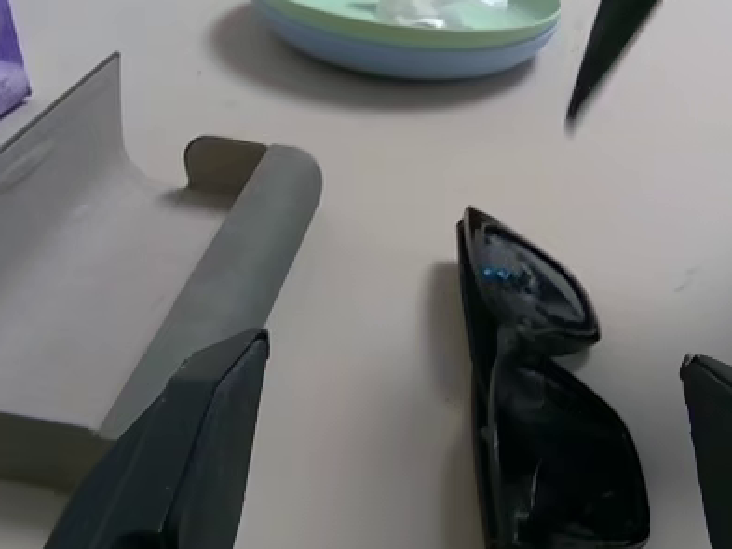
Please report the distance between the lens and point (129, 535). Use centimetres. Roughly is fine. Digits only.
8
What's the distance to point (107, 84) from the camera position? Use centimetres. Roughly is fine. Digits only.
28
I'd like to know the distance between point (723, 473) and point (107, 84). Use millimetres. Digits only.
255
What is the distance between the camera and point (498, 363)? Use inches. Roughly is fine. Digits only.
9
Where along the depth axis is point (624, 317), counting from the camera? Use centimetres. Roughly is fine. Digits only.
28
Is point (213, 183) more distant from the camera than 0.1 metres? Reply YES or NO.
YES
